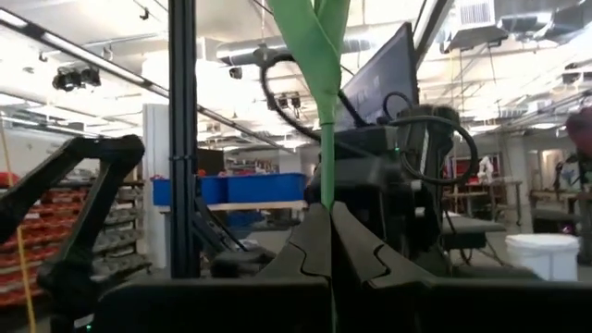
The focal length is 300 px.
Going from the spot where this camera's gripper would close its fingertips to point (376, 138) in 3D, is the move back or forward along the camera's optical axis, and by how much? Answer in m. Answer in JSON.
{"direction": "forward", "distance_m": 0.126}

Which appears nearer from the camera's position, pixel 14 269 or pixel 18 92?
pixel 14 269

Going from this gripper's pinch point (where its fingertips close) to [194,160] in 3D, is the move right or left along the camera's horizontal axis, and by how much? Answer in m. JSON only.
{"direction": "left", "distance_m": 0.179}

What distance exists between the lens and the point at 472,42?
319.7cm

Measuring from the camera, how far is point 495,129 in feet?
14.961

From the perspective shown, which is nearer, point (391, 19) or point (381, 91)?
point (381, 91)

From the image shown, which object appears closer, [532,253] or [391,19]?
[532,253]

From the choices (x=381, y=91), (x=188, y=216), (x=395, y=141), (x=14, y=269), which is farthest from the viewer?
(x=14, y=269)

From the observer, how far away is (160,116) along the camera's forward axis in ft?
11.424

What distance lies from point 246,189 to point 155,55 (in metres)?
2.460

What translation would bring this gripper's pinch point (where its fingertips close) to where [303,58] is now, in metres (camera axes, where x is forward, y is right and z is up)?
(0.002, -0.009, 0.059)

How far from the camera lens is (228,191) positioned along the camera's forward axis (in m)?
2.165

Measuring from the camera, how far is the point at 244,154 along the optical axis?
469.5cm

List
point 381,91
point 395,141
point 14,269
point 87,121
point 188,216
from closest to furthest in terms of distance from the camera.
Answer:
point 395,141, point 188,216, point 381,91, point 14,269, point 87,121

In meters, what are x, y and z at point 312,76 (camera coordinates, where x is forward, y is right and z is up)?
(0.112, 0.004, 0.034)

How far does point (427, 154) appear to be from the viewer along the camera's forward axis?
1.225 feet

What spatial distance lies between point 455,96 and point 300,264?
5.218m

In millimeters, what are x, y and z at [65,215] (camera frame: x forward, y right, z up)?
(2760, -2195, -451)

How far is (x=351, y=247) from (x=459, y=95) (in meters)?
5.218

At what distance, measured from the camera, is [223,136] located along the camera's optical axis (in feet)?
15.619

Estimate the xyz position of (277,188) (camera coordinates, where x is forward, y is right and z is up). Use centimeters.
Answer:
(210.4, -15.6, -14.4)

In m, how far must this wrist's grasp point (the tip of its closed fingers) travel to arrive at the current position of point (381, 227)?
0.092

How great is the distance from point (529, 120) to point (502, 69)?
36.93 inches

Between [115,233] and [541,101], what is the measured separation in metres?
6.101

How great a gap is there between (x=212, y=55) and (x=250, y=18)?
577mm

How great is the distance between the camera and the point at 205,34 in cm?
335.6

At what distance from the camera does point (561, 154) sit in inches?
169.51
